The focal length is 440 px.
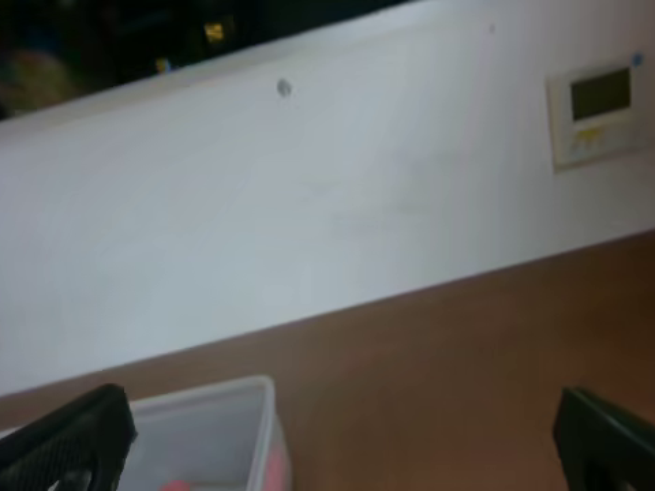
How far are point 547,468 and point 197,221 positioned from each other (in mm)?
507

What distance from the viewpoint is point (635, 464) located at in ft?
0.224

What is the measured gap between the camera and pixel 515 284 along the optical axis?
61.9 cm

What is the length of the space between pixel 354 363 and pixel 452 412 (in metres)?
0.149

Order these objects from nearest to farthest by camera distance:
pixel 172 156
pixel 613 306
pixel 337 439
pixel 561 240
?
1. pixel 337 439
2. pixel 613 306
3. pixel 172 156
4. pixel 561 240

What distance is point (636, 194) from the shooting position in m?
0.636

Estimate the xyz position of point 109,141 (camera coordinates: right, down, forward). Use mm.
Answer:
(-288, -139, 592)

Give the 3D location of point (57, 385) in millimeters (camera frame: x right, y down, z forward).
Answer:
(-419, 218, 696)

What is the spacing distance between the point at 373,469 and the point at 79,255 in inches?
19.98

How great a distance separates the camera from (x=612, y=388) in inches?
15.96

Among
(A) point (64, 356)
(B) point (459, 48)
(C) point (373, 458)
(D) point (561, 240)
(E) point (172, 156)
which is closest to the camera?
(C) point (373, 458)

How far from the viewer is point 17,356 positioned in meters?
0.701

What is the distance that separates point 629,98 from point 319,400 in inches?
22.33

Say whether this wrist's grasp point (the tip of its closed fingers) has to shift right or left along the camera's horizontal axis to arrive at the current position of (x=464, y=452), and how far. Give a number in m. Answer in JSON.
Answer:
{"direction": "right", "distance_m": 0.119}

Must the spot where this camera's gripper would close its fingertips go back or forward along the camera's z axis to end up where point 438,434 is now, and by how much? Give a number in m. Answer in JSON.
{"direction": "forward", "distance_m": 0.318}

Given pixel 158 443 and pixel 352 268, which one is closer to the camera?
pixel 158 443

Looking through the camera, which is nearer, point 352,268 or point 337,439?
point 337,439

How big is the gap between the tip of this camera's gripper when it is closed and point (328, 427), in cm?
39.6

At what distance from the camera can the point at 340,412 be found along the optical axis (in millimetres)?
476

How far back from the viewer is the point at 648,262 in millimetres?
579

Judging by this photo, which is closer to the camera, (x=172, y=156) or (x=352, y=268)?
(x=172, y=156)

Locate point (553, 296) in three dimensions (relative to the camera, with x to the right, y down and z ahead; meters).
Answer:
(0.294, 0.067, 0.565)

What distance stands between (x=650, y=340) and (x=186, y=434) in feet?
1.558

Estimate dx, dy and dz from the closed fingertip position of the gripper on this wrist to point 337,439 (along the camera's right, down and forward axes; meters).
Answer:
(0.008, 0.159, 0.345)

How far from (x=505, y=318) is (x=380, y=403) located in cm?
20.0

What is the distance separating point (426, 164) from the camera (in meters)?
0.613

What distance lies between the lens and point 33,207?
2.036 feet
